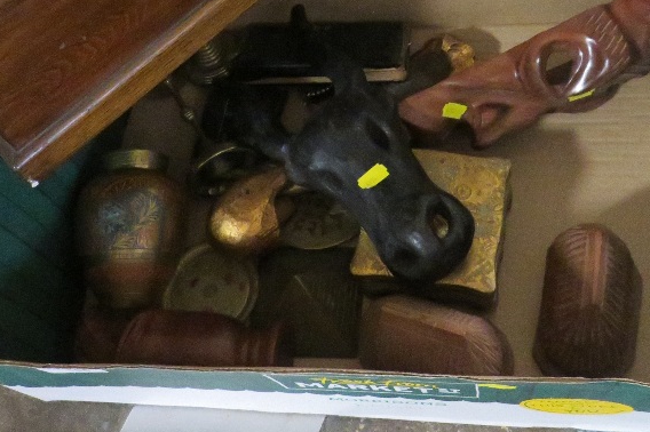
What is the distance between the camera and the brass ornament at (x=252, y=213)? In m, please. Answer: 0.75 m
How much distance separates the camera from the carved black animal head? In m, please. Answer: 0.70 m
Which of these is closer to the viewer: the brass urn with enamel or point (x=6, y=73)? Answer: point (x=6, y=73)
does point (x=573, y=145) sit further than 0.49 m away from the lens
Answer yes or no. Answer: yes
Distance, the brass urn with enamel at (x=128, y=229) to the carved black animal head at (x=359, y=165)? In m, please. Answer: 0.17 m
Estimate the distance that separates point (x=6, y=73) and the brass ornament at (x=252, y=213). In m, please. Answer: 0.24 m
